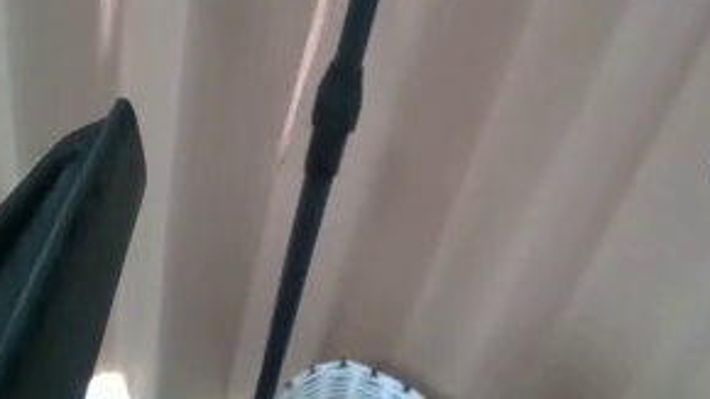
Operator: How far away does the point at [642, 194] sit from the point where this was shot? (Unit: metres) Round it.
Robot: 0.80 m
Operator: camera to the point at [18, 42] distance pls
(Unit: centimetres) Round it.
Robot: 79 cm
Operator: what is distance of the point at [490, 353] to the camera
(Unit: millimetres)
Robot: 996 mm
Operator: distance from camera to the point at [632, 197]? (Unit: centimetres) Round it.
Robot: 80 cm
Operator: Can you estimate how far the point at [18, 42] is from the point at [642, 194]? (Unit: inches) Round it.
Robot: 25 in
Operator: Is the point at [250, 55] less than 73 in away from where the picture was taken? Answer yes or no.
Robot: yes
